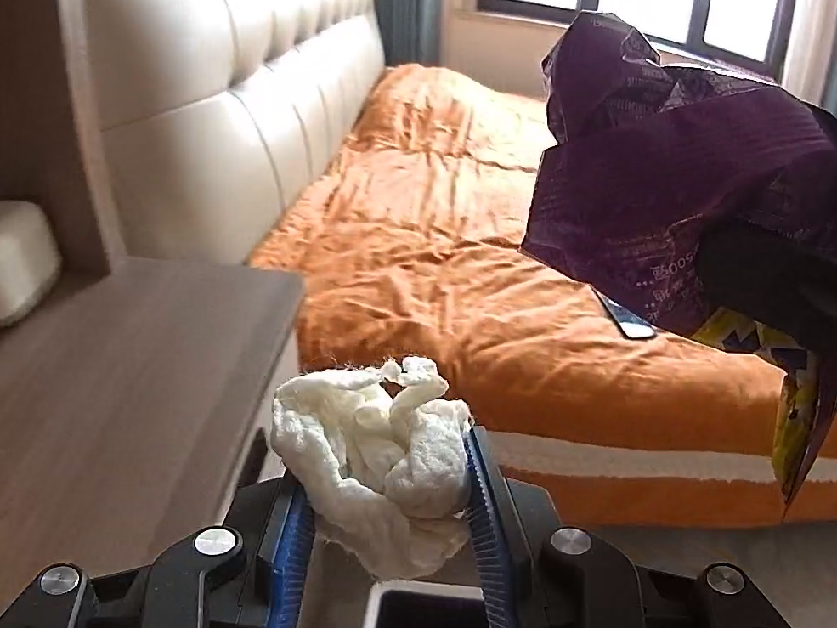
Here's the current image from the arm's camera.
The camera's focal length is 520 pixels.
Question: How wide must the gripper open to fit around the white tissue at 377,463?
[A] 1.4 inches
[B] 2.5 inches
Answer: [A]

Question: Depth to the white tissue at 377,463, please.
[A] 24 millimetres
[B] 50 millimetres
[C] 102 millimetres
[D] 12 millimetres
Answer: [C]

